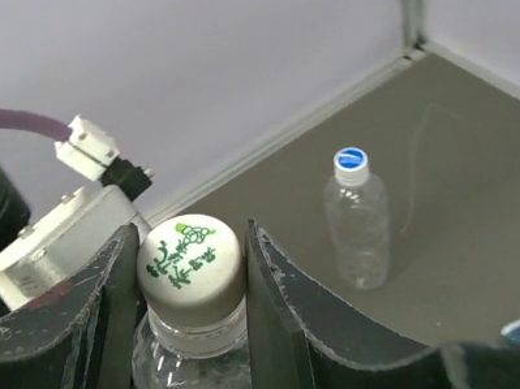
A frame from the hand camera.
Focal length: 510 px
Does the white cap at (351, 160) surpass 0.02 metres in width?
Yes
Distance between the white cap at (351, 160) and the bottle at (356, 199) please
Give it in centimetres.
About 5 centimetres, straight-line.
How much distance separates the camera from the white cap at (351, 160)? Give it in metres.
Around 0.48 metres.
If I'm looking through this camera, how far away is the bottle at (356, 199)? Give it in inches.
Depth: 20 inches.
